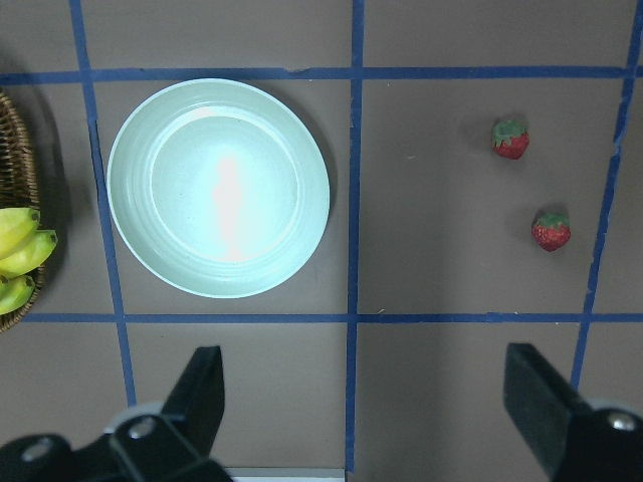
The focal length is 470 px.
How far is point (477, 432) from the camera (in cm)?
52.6
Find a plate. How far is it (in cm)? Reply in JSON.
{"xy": [217, 178], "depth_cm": 43.3}
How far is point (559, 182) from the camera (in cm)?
43.8
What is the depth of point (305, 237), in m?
0.438
